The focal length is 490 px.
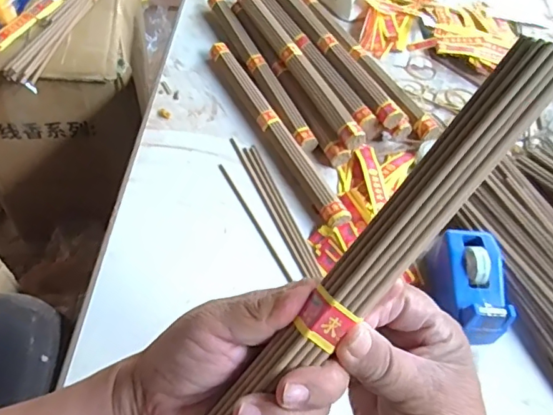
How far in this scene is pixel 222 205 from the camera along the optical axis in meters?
0.54

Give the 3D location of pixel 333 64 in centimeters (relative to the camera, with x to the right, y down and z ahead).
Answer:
(7.3, -18.5, 63.9)

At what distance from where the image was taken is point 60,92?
704 millimetres

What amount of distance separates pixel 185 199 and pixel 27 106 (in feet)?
1.13

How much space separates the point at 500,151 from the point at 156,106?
1.590ft

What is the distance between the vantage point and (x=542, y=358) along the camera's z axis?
46.9 cm

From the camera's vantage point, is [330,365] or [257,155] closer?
[330,365]

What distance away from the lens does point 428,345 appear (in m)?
0.24

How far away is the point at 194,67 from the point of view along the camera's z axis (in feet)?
2.19

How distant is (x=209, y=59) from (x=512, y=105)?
0.53 metres

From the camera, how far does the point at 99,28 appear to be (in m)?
0.74

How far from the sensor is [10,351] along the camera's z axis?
1.261ft

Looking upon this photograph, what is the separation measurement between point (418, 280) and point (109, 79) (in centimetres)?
50.1

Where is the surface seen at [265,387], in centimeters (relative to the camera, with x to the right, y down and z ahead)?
(-0.5, 7.9, 21.6)

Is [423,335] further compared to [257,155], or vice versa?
[257,155]

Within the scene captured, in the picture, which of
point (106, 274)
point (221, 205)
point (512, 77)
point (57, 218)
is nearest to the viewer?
point (512, 77)

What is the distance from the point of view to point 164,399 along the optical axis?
0.23m

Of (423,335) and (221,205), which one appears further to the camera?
(221,205)

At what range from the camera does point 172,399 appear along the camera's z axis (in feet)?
0.76

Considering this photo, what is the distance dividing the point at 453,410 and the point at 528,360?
0.958 feet

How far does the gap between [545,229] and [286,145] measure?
11.28 inches

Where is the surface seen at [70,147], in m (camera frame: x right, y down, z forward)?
(-0.335, -0.097, 0.779)

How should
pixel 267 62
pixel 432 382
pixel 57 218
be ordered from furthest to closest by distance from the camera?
1. pixel 57 218
2. pixel 267 62
3. pixel 432 382
